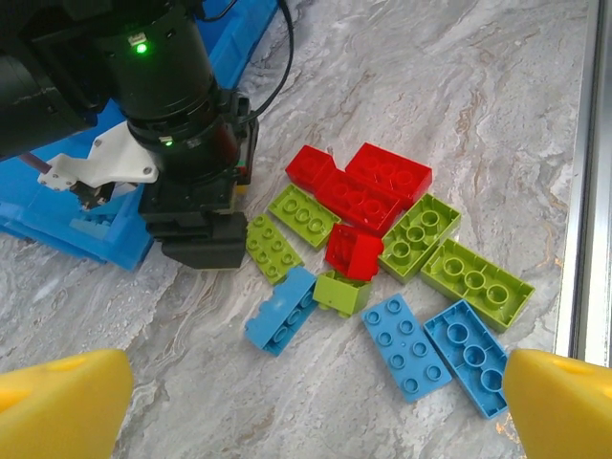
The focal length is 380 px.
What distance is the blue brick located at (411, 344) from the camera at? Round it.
24 cm
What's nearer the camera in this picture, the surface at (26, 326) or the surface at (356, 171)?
the surface at (356, 171)
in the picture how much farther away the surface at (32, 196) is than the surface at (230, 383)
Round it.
16 cm
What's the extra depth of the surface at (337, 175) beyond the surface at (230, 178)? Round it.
7 cm
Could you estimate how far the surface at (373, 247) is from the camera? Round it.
26 cm
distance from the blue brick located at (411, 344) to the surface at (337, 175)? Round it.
15 cm
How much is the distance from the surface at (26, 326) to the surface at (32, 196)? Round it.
16 cm
